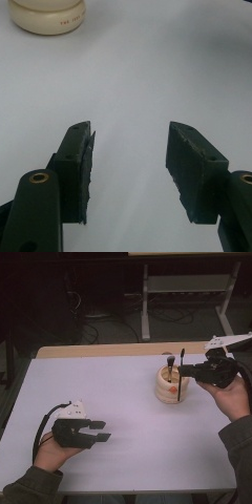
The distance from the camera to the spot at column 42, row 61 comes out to 26 cm.
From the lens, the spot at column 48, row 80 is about 25 cm away.
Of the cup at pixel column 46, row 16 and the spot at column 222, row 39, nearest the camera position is the cup at pixel column 46, row 16.
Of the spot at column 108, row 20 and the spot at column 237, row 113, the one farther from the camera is the spot at column 108, row 20.
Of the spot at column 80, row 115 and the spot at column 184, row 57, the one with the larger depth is the spot at column 184, row 57.
